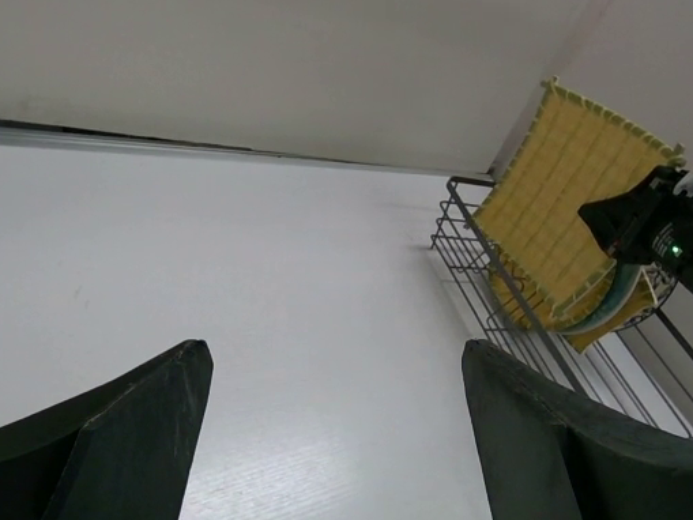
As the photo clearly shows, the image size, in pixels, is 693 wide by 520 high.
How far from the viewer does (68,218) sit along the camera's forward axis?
0.557 metres

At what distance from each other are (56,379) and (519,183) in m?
0.559

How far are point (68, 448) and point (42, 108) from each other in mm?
669

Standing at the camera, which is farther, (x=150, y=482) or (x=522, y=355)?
(x=522, y=355)

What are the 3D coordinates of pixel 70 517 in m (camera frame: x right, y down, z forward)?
(-0.041, 0.038, 0.076)

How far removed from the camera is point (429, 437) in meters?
0.540

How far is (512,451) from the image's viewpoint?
104 mm

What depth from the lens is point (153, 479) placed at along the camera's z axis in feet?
0.349

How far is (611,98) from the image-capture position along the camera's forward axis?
0.880m

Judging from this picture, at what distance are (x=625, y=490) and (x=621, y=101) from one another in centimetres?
95.0

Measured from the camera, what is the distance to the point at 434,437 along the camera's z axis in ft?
1.782

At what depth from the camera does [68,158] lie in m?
0.619

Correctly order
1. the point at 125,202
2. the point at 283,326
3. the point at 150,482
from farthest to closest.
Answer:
the point at 125,202, the point at 283,326, the point at 150,482

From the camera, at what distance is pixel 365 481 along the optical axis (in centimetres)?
47.6

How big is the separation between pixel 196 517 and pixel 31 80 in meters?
0.506

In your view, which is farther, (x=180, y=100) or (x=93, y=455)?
(x=180, y=100)

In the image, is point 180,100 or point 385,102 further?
point 385,102

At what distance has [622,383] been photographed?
0.744m

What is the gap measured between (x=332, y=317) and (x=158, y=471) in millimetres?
497

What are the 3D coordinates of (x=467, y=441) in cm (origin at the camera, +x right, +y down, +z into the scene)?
(13.0, 19.4, 55.6)

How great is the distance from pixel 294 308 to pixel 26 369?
264 millimetres

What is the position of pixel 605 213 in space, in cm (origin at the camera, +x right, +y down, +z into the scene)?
(27.5, -5.0, 56.3)

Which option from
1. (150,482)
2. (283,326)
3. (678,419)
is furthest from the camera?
(678,419)
